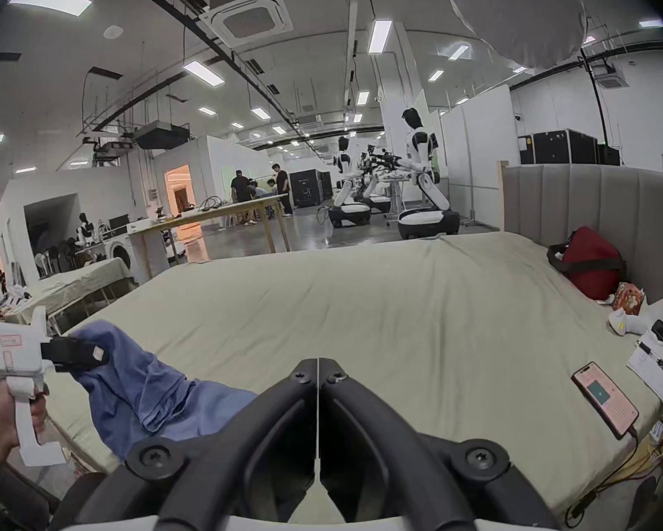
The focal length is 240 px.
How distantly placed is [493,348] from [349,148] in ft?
13.11

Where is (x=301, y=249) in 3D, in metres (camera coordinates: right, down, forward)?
(-0.404, -0.212, 3.184)

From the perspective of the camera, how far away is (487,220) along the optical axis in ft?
8.73

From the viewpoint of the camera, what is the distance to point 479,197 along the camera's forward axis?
2738 mm

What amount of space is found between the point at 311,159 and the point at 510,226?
298.32 inches

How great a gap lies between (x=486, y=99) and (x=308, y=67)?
20.662 feet

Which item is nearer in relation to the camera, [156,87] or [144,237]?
[144,237]

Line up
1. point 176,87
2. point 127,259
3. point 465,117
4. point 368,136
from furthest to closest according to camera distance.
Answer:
point 368,136
point 176,87
point 465,117
point 127,259

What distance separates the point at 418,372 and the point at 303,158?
823.7cm

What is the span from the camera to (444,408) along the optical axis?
27.6 cm

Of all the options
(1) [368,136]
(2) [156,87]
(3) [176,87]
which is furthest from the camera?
(1) [368,136]

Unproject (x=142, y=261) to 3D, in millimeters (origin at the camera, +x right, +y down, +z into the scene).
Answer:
(-2154, -32, 2116)

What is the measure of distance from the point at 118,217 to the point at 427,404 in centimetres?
822.1

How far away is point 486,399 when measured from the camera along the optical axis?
0.27 meters

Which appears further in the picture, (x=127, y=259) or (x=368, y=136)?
(x=368, y=136)

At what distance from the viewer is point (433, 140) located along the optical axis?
213.7cm

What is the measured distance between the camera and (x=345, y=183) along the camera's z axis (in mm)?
3731

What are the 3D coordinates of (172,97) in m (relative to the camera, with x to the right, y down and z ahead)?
(-5.263, -5.695, 5.333)

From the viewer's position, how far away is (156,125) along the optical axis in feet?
14.11

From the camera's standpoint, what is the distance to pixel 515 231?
919 millimetres

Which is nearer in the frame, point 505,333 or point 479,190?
point 505,333

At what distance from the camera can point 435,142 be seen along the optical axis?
7.074ft

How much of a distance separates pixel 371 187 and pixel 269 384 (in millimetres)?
4822
